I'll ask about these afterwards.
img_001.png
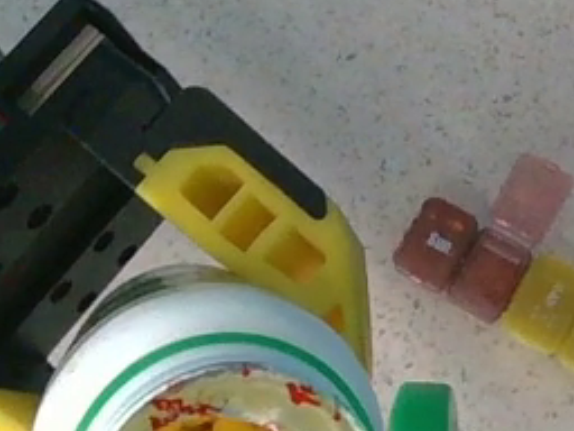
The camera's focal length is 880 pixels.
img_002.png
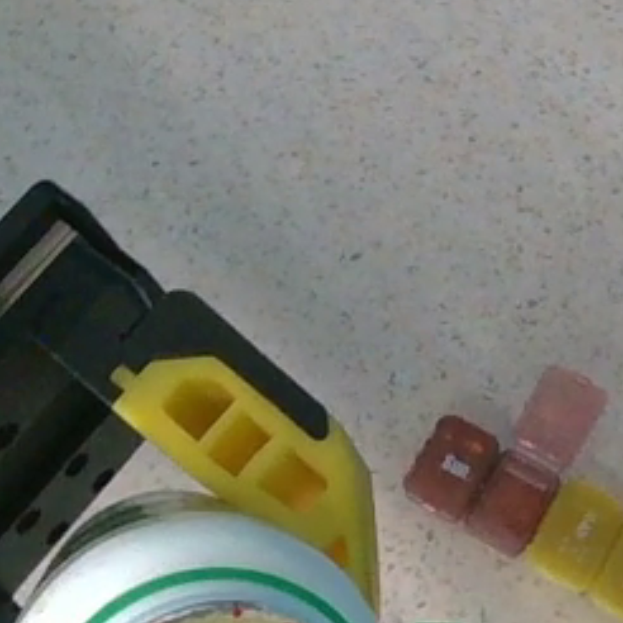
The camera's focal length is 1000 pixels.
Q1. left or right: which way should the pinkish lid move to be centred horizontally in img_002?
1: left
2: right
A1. 1

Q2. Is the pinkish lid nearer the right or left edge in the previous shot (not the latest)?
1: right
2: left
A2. 1

